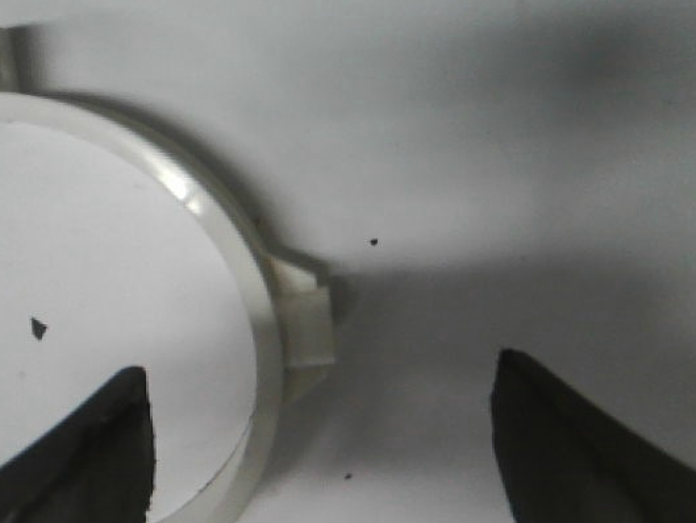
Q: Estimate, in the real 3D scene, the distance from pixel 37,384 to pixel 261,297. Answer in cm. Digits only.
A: 6.8
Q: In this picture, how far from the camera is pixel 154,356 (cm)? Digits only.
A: 16.4
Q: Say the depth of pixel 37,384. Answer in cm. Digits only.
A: 16.4
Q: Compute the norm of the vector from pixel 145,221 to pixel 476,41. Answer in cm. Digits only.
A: 9.2
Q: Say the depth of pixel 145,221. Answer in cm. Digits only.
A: 15.8
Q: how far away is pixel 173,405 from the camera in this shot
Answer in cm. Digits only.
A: 16.7
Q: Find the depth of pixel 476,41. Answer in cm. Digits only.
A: 15.5
